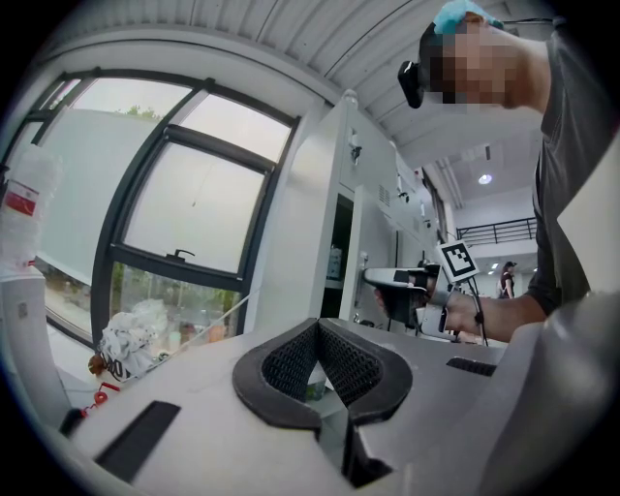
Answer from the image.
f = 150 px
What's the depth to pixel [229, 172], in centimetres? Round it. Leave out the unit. 85
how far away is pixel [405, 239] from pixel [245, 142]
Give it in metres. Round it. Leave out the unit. 1.23
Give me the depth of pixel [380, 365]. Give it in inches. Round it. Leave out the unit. 2
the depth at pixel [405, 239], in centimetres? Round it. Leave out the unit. 52
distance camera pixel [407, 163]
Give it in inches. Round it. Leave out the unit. 58
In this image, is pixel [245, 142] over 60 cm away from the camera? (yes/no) yes
